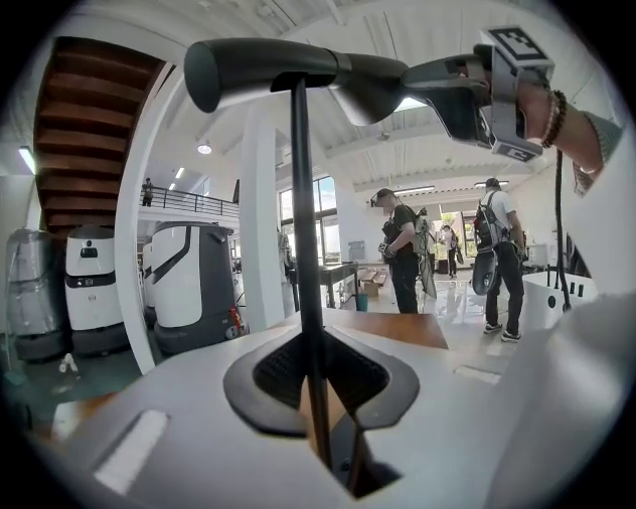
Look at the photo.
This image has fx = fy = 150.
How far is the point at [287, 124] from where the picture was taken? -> 154.0 centimetres
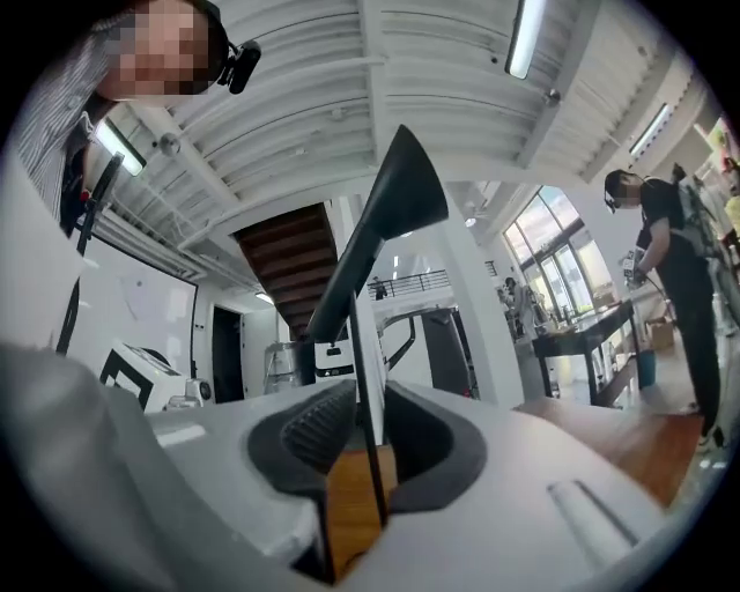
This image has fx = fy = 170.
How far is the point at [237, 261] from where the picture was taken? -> 245.3 centimetres
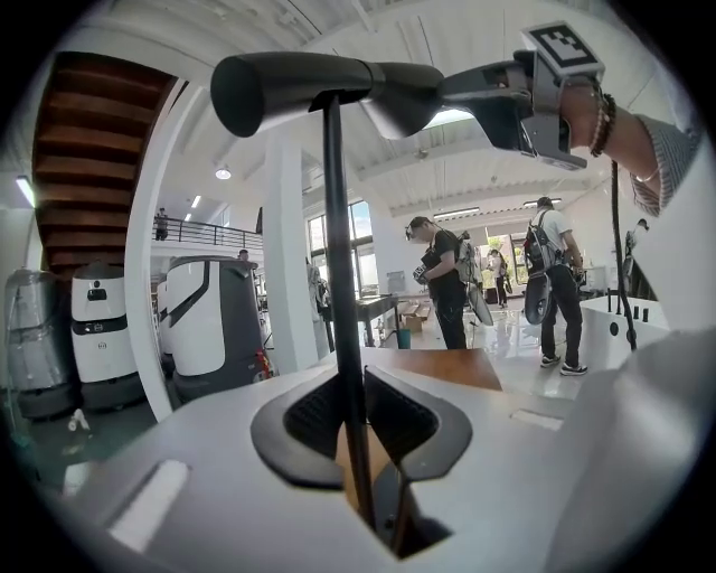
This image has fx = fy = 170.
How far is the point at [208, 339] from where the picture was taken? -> 88.4 centimetres
